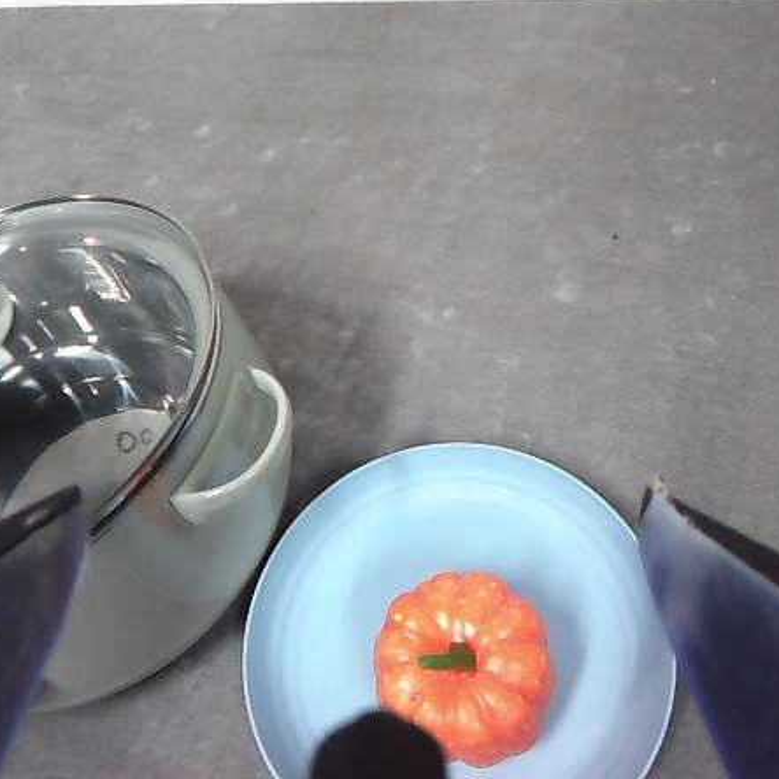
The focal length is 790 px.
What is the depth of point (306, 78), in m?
0.715
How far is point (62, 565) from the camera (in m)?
0.116
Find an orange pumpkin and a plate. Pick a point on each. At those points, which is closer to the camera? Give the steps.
Orange pumpkin: at (464, 664), depth ≈ 32.7 cm
Plate: at (425, 511), depth ≈ 43.2 cm
Compare the depths: 32.7 < 43.2
Answer: orange pumpkin
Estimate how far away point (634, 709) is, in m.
0.349
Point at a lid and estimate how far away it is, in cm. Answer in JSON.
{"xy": [78, 397], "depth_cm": 49.0}
